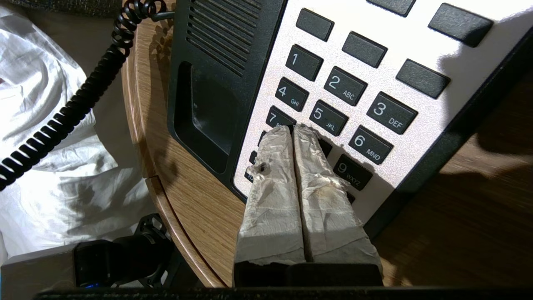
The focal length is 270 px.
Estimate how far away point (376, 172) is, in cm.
10.8
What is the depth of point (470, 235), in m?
0.128
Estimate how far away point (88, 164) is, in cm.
51.7
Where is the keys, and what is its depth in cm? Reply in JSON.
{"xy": [345, 85], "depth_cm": 10.4}
